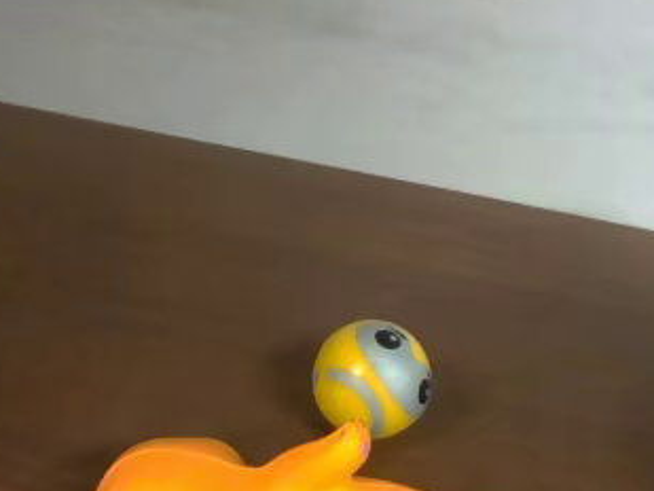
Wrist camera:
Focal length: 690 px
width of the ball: 5.4 cm.
